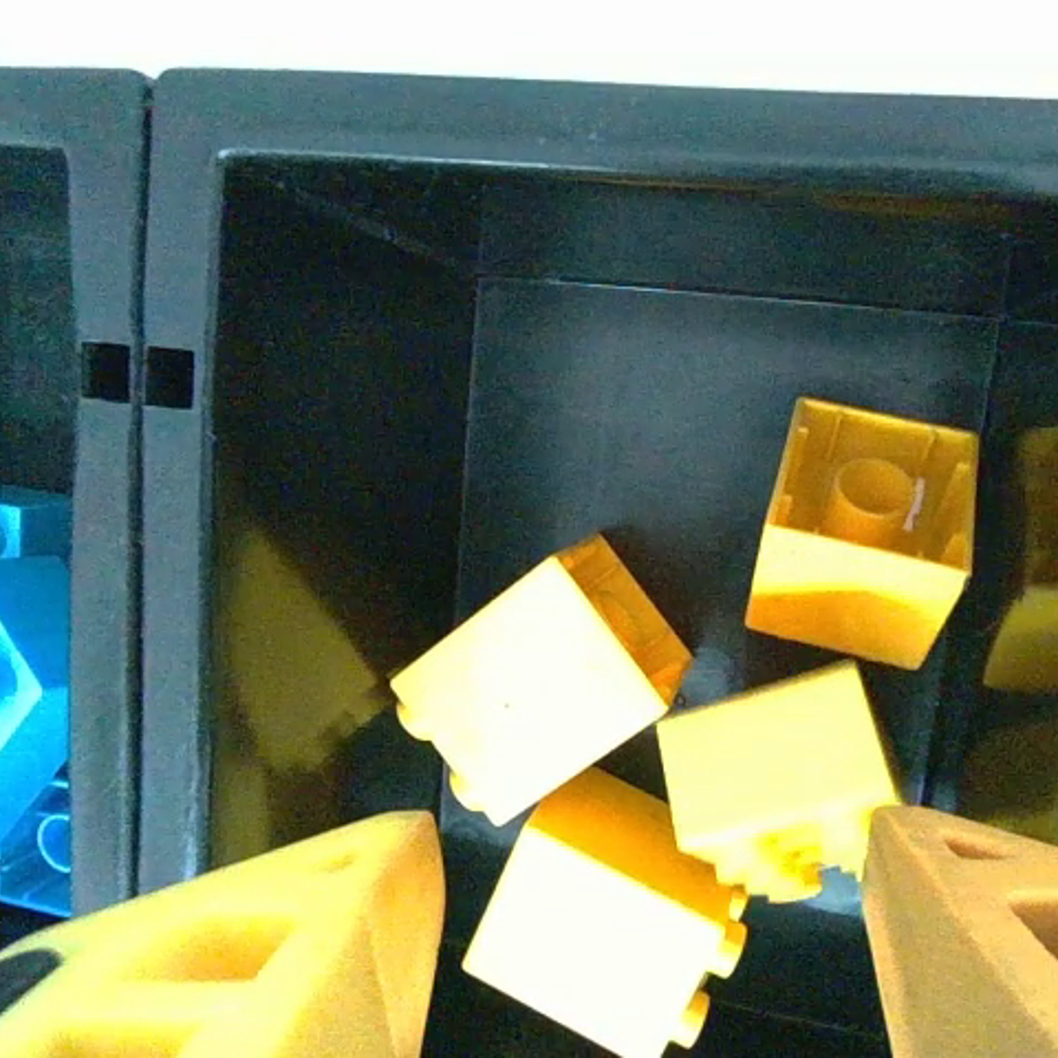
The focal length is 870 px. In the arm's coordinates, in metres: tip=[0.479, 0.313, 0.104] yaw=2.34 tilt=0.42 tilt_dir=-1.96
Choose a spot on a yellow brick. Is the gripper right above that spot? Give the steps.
Yellow brick: pixel (781, 772)
Spot straight below the gripper: (701, 719)
Error right in the image ≈ 0.013 m
Error up in the image ≈ -0.007 m
Image right, in the arm's axes = (cos(yaw), sin(yaw)) = (cos(2.34), sin(2.34)) = (-0.696, 0.718)
Image up, in the arm's axes = (-sin(yaw), cos(yaw)) = (-0.718, -0.696)
Move = error right × image right + error up × image up = 0.013 × (-0.696, 0.718) + (-0.007) × (-0.718, -0.696) = (-0.004, 0.014) m
Goal = tip + move = (0.479, 0.313) + (-0.004, 0.014) = (0.475, 0.327) m
Distance to move = √((-0.004)² + 0.014²) = 0.015 m
Lined up (within 0.02 m)? 0.015 < 0.02, so yes
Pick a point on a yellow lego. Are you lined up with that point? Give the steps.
Yellow lego: pixel (605, 931)
Spot straight below the gripper: (701, 719)
Error right in the image ≈ -0.017 m
Error up in the image ≈ -0.039 m
Image right, in the arm's axes = (cos(yaw), sin(yaw)) = (cos(2.34), sin(2.34)) = (-0.696, 0.718)
Image up, in the arm's axes = (-sin(yaw), cos(yaw)) = (-0.718, -0.696)
Move = error right × image right + error up × image up = -0.017 × (-0.696, 0.718) + (-0.039) × (-0.718, -0.696) = (0.040, 0.015) m
Goal = tip + move = (0.479, 0.313) + (0.040, 0.015) = (0.519, 0.328) m
Distance to move = √(0.040² + 0.015²) = 0.043 m
Lined up (within 0.02 m)? 0.043 ≥ 0.02, so no
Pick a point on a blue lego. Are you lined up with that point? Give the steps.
Blue lego: pixel (1, 607)
Spot straight below the gripper: (701, 719)
Error right in the image ≈ -0.130 m
Error up in the image ≈ 0.017 m
Image right, in the arm's axes = (cos(yaw), sin(yaw)) = (cos(2.34), sin(2.34)) = (-0.696, 0.718)
Image up, in the arm's axes = (-sin(yaw), cos(yaw)) = (-0.718, -0.696)
Move = error right × image right + error up × image up = -0.130 × (-0.696, 0.718) + 0.017 × (-0.718, -0.696) = (0.078, -0.105) m
Goal = tip + move = (0.479, 0.313) + (0.078, -0.105) = (0.557, 0.208) m
Distance to move = √(0.078² + (-0.105)²) = 0.131 m
Lined up (within 0.02 m)? 0.131 ≥ 0.02, so no
